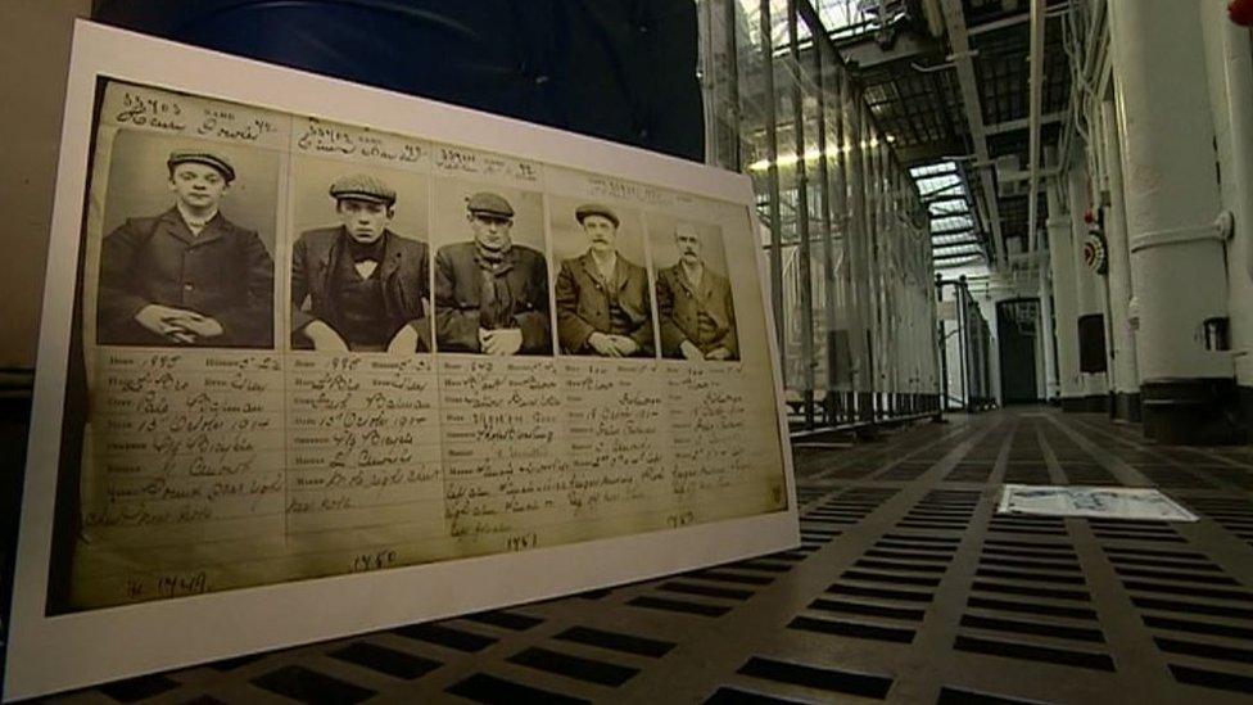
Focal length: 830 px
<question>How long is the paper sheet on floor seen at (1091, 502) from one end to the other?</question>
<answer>27.0 centimeters</answer>
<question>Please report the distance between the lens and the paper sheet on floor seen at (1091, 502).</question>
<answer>115.9 centimeters</answer>
